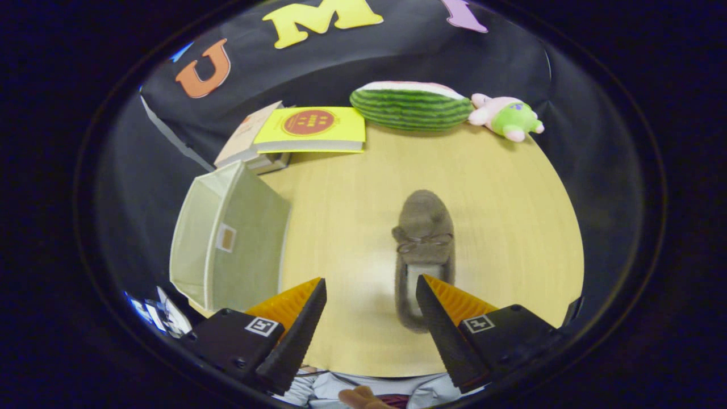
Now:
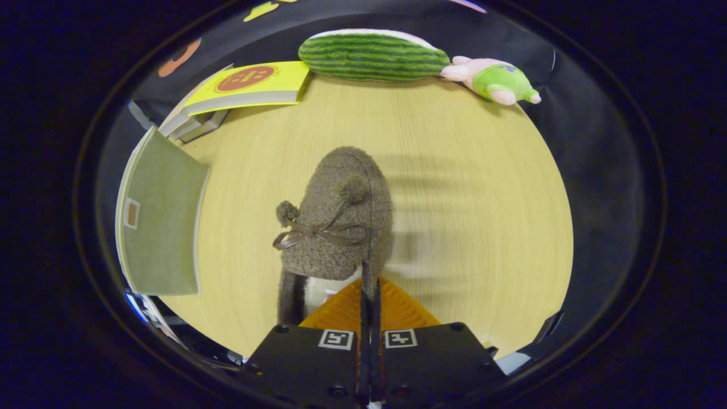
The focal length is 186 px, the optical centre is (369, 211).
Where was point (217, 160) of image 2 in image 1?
[297, 197]
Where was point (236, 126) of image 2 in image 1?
[309, 168]
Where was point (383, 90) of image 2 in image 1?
[427, 139]
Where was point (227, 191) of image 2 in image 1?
[315, 221]
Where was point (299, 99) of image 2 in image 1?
[363, 147]
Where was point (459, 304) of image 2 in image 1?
[500, 291]
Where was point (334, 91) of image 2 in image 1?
[390, 141]
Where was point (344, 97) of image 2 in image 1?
[399, 147]
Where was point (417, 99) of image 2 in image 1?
[453, 146]
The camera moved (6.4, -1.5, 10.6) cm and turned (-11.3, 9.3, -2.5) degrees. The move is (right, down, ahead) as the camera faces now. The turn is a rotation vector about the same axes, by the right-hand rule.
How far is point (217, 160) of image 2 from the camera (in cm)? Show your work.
Same point in image 1: (297, 197)
Lens distortion: too large to triangulate
Depth ≈ 25.8 cm
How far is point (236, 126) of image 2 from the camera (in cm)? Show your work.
Same point in image 1: (309, 168)
Lens distortion: too large to triangulate
Depth ≈ 28.2 cm
